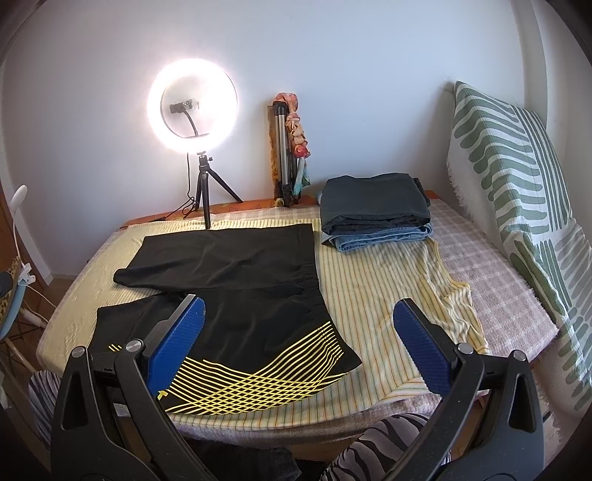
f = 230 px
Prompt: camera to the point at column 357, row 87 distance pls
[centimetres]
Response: About 52.0 centimetres

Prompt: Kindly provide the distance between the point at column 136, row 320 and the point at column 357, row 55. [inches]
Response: About 31.6 inches

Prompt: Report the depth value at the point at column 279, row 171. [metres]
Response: About 0.632 metres

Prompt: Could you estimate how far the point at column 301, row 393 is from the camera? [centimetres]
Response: About 22.6 centimetres

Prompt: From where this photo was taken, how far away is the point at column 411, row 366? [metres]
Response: About 0.235 metres

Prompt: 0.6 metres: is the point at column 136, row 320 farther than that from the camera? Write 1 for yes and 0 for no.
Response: 0

